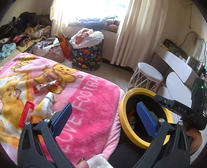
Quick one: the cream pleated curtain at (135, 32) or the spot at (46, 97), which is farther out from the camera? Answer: The cream pleated curtain at (135, 32)
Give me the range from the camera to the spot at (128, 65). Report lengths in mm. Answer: About 1376 millimetres
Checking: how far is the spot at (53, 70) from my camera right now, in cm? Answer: About 31.4 centimetres
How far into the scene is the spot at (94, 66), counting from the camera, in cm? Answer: About 124.4 centimetres
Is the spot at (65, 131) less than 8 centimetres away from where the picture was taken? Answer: No
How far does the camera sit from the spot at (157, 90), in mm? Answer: About 784 millimetres
